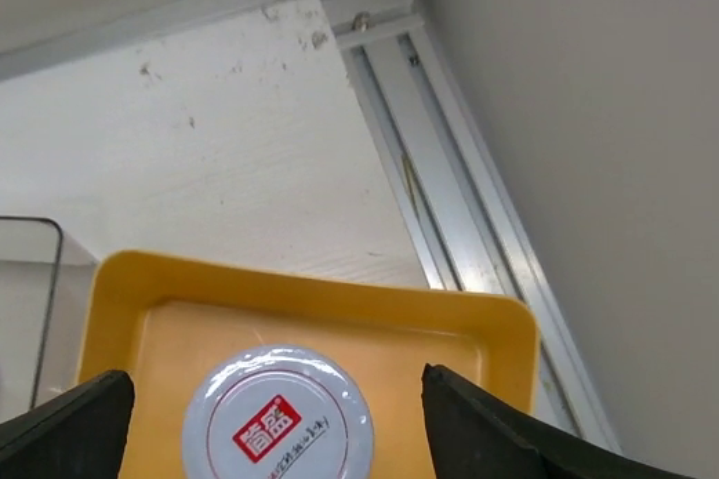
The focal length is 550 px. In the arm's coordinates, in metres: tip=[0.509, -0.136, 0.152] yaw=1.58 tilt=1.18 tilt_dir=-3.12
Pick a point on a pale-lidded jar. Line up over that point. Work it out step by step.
Pale-lidded jar: at (278, 442)
Spot straight below the gripper: (281, 392)
Offset right in the picture ≈ -0.001 m
Offset up in the picture ≈ -0.016 m
Picture right, in the arm's axes = (cos(yaw), sin(yaw)) = (cos(1.58), sin(1.58)) = (-0.009, 1.000)
Picture up, in the arm's axes = (-sin(yaw), cos(yaw)) = (-1.000, -0.009)
Move = offset right · picture right + offset up · picture up = -0.001 · (-0.009, 1.000) + (-0.016) · (-1.000, -0.009) = (0.016, -0.001) m
Goal = tip + move = (0.509, -0.136) + (0.016, -0.001) = (0.525, -0.137) m
Length of the move = √(0.016² + (-0.001)²) = 0.016 m
Already lined up (within 0.02 m)? 0.016 < 0.02, so yes
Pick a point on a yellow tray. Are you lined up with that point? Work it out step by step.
Yellow tray: at (307, 308)
Spot straight below the gripper: (281, 392)
Offset right in the picture ≈ 0.007 m
Offset up in the picture ≈ 0.052 m
Picture right, in the arm's axes = (cos(yaw), sin(yaw)) = (cos(1.58), sin(1.58)) = (-0.009, 1.000)
Picture up, in the arm's axes = (-sin(yaw), cos(yaw)) = (-1.000, -0.009)
Move = offset right · picture right + offset up · picture up = 0.007 · (-0.009, 1.000) + 0.052 · (-1.000, -0.009) = (-0.052, 0.007) m
Goal = tip + move = (0.509, -0.136) + (-0.052, 0.007) = (0.457, -0.129) m
Length of the move = √((-0.052)² + 0.007²) = 0.052 m
Lined up (within 0.02 m)? 0.052 ≥ 0.02, so no
